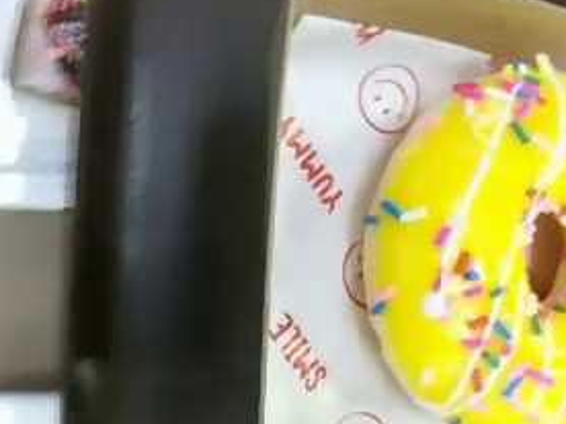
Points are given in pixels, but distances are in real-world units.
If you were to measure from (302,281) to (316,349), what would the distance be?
18mm

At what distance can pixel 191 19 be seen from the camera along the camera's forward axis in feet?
0.773

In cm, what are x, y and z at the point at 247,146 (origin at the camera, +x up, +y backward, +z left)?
(2.1, -23.5, 1.1)

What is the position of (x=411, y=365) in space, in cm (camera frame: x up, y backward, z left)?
(-3.9, -18.5, -3.3)

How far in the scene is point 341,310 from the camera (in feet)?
0.636

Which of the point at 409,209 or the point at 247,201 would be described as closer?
the point at 409,209

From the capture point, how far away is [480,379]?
0.187 metres

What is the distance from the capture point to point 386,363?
195mm

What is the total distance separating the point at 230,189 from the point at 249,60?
0.044 m

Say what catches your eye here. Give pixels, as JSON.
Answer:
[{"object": "yellow donut", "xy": [530, 283]}]

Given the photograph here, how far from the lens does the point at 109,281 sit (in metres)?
0.216

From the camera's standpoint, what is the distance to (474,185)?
177 mm

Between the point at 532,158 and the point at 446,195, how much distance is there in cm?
2.7

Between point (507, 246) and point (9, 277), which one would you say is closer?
point (507, 246)

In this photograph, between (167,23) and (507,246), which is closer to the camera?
(507,246)

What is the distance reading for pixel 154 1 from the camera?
0.232m

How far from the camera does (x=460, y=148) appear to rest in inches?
7.07

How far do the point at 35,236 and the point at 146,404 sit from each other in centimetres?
23.1
